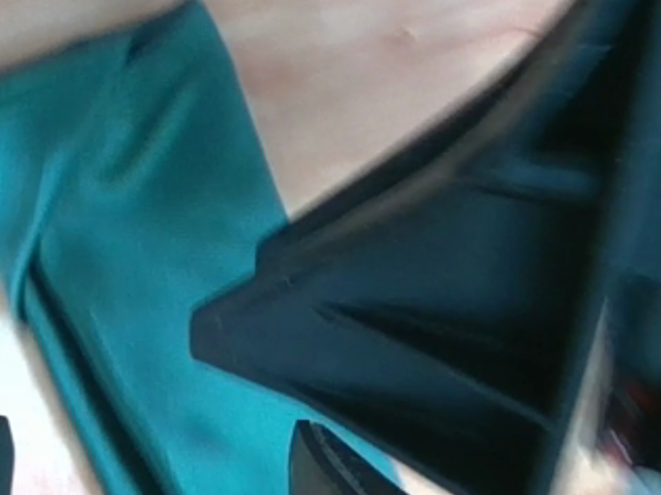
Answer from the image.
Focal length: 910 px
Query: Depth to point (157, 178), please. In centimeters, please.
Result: 26.8 cm
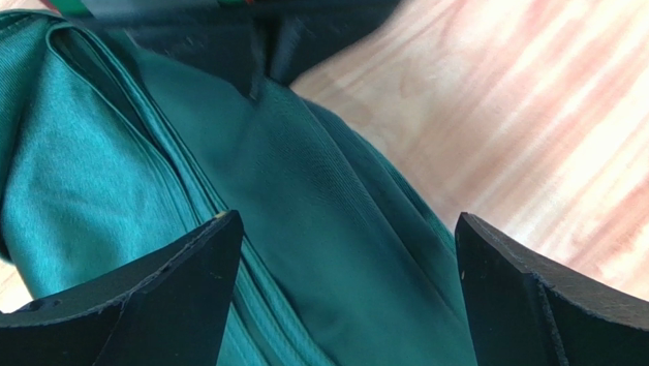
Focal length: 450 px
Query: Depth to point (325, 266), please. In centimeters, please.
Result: 19.2 cm
